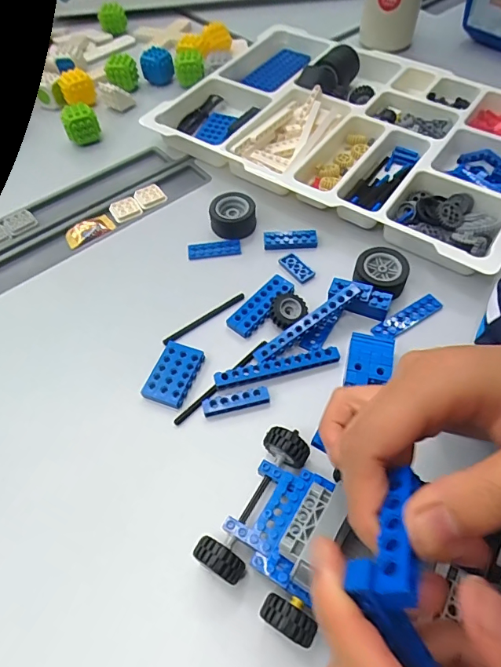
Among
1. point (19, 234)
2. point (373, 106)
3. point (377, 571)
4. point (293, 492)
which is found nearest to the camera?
point (377, 571)

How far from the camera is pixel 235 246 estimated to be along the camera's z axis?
413 millimetres

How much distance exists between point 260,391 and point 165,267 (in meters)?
0.157

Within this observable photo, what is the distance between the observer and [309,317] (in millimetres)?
344

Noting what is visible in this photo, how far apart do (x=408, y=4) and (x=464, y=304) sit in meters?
0.458

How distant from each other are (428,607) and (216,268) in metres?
0.314

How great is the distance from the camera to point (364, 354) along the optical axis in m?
0.329

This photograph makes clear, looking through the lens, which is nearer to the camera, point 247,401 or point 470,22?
point 247,401

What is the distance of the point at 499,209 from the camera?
1.293 feet

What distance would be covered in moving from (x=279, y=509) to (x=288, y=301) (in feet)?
0.521

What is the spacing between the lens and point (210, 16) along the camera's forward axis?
67.0cm

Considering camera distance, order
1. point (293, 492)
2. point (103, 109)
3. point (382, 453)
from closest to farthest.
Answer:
point (382, 453), point (293, 492), point (103, 109)

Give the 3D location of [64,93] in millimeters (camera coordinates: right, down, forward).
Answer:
(-224, -289, 540)

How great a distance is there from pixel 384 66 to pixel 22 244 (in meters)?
0.456

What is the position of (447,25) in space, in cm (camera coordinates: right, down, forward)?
(26.8, -41.8, 60.7)

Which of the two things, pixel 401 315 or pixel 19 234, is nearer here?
pixel 401 315

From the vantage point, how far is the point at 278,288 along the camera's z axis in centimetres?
37.5

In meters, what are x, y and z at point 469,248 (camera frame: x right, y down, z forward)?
(0.180, -0.070, 0.368)

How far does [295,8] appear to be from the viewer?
62.4 cm

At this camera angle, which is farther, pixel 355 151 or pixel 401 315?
pixel 355 151

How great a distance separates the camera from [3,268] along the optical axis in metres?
0.410

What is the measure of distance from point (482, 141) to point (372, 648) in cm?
48.5

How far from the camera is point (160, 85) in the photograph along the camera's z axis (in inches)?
22.61
